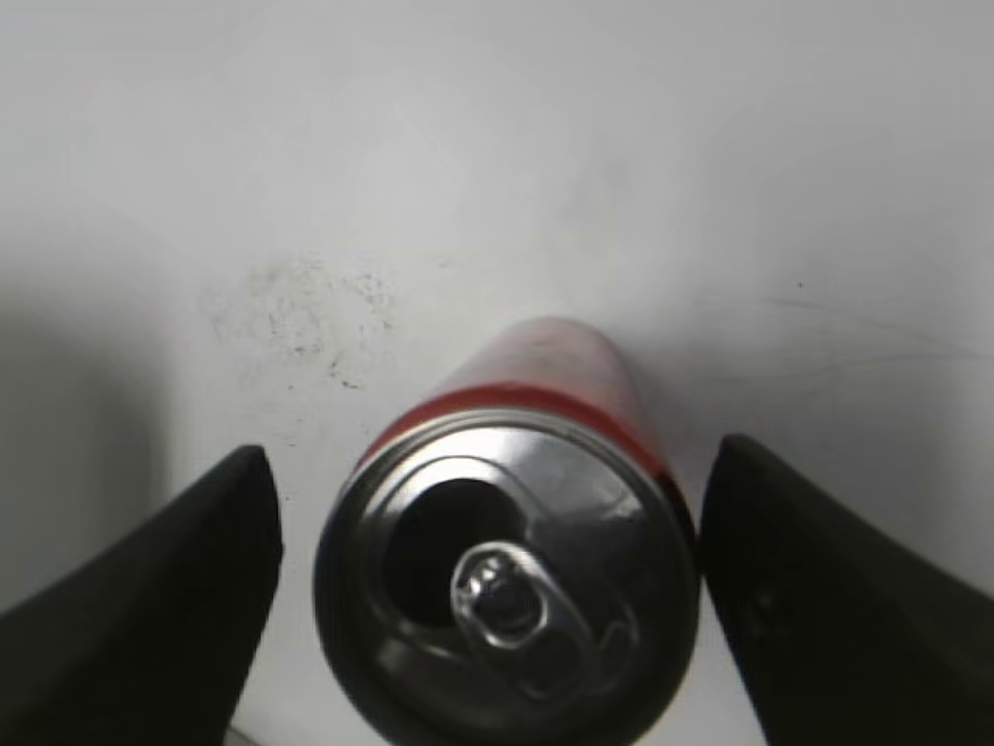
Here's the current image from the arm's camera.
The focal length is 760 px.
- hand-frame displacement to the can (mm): right: 2, down: 5 and back: 14
